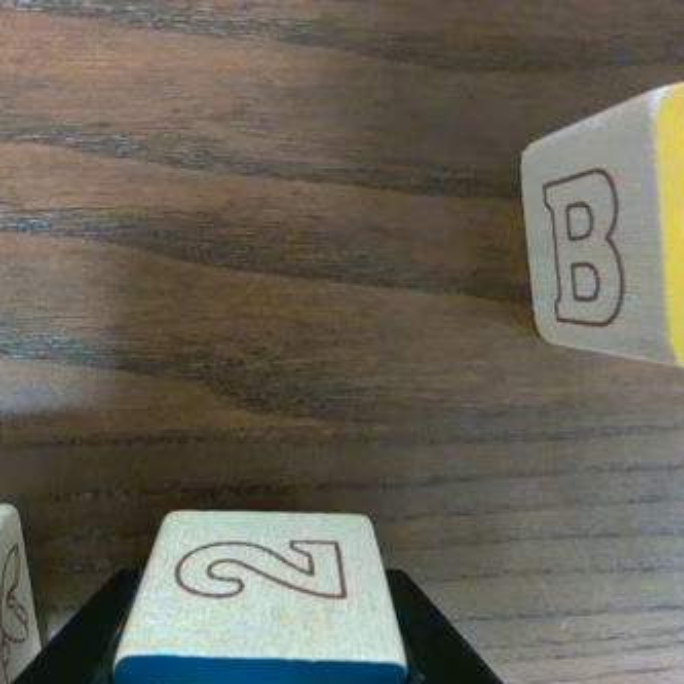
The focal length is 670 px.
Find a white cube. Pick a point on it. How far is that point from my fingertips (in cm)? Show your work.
Where the fingertips would meet: pixel (245, 606), depth ≈ 9.5 cm
White cube: pixel (261, 654), depth ≈ 6.7 cm
Forward = object depth - fingertip depth = 6.7 - 9.5 = -2.8 cm
Right of the fingertips ≈ 0.2 cm
Down from the fingertips ≈ -0.5 cm
Distance = sqrt(forward^2 + right^2 + down^2) = sqrt((-2.8)^2 + 0.2^2 + (-0.5)^2) = 2.9 cm
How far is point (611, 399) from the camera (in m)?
0.102
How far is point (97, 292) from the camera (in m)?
0.096
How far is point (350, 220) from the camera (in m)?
0.096
